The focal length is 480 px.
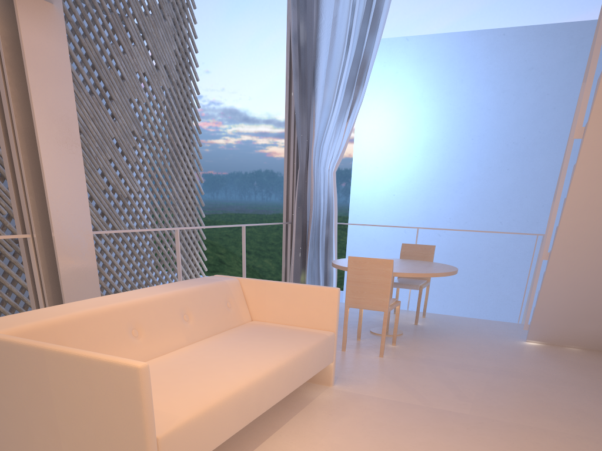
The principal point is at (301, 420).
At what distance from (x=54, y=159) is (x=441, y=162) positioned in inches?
318

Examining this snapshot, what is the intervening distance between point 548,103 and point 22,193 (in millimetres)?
8318

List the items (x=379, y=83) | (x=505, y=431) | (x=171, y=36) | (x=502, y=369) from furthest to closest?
(x=379, y=83) > (x=171, y=36) > (x=502, y=369) > (x=505, y=431)

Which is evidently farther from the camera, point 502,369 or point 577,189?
point 502,369

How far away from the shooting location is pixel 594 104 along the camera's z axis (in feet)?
4.09

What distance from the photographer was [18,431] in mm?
1012

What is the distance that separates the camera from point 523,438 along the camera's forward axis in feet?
4.63

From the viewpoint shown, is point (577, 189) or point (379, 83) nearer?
point (577, 189)

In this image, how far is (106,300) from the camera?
127 cm

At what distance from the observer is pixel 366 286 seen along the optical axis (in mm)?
2025

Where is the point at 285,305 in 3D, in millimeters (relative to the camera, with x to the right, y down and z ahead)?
(-55, -405, 1708)

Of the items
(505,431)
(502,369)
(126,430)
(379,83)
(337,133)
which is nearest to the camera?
(126,430)

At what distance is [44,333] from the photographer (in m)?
1.05

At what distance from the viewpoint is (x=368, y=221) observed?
8824 mm

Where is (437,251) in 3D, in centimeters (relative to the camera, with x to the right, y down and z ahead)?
(240, -298, 853)

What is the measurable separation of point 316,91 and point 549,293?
70.4 inches

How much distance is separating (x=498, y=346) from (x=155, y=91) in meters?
3.77

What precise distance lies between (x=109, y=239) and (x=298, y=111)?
2.01m

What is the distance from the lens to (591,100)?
274 inches

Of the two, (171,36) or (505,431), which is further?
(171,36)

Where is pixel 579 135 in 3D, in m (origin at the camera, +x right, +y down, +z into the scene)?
(0.81, -0.82, 1.40)

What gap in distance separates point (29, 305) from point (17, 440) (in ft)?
8.85

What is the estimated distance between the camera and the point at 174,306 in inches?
56.0
